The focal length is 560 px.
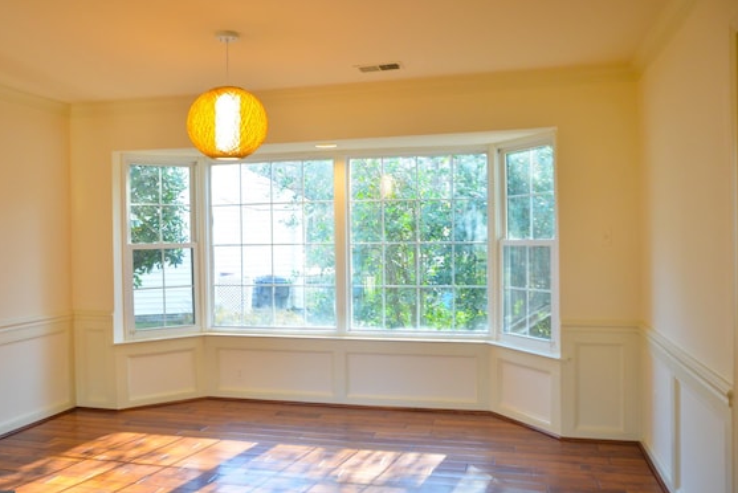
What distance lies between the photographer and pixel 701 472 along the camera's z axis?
8.77ft

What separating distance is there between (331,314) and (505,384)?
157cm

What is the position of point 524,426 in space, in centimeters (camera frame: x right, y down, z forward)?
(117, 136, 431)

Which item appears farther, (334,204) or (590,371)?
(334,204)

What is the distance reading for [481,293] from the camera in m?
4.71

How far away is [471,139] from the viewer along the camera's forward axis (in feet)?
14.7

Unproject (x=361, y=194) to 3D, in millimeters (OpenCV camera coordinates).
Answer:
(-72, -460, 4905)

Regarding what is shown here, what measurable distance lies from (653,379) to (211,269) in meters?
3.67

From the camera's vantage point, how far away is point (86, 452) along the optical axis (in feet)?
12.6

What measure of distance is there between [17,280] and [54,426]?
1195 millimetres

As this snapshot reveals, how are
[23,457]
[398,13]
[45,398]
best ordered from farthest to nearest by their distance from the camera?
1. [45,398]
2. [23,457]
3. [398,13]

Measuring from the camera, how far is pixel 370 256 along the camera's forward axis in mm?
4897

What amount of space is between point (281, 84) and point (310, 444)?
268 cm

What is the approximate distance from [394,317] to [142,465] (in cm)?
226

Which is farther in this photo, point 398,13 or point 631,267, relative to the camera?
point 631,267

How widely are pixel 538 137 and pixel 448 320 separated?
5.43 ft

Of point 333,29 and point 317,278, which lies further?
point 317,278

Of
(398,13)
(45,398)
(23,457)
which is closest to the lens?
(398,13)

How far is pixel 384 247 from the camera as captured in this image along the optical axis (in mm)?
4861

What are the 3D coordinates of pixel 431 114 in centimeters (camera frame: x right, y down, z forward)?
(47, -101, 428)

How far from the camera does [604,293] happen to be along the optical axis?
4.01 m

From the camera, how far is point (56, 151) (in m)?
4.64

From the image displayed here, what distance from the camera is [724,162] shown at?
2.33m
